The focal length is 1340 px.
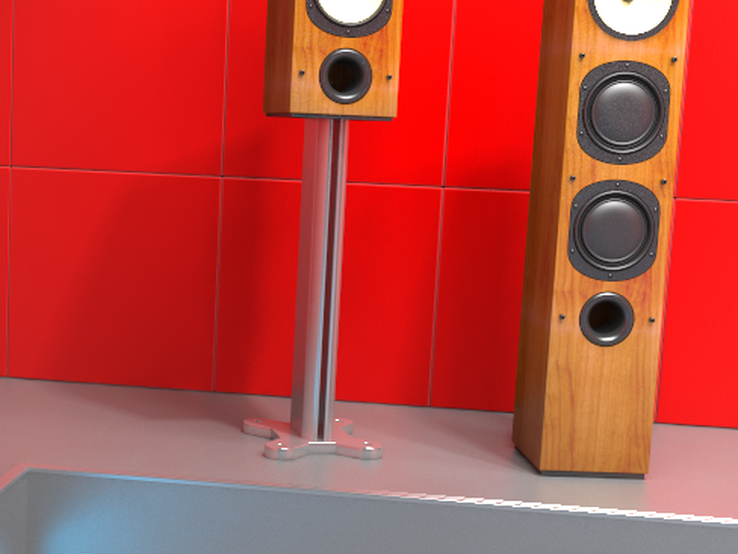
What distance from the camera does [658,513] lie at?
229 centimetres

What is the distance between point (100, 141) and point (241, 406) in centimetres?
69

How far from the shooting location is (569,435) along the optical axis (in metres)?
2.50

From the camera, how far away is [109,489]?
2319 mm

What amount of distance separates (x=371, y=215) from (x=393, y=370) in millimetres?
355

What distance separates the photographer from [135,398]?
2.97 meters

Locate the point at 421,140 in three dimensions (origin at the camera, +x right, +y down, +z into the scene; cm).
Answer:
(11, -30, 301)

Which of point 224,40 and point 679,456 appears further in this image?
point 224,40

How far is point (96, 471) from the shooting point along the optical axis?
232 centimetres

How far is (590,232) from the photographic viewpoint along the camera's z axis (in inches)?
96.7

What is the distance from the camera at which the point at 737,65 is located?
296 cm

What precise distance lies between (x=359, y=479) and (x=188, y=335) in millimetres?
829

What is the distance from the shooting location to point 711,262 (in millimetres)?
3010

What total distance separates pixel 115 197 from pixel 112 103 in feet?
0.70

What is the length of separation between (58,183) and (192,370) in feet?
1.75

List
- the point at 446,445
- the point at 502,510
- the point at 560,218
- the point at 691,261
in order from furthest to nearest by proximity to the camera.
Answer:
the point at 691,261
the point at 446,445
the point at 560,218
the point at 502,510

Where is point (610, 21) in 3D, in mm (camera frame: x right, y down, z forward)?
(421, -448, 2429)

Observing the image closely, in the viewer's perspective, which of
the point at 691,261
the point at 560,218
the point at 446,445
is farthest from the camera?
the point at 691,261

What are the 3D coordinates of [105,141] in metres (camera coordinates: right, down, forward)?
(-0.61, -0.31, 3.05)

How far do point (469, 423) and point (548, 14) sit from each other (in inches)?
35.0

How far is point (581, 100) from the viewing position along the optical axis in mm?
2434

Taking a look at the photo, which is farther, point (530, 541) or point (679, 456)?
point (679, 456)

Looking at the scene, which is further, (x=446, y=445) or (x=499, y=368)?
(x=499, y=368)
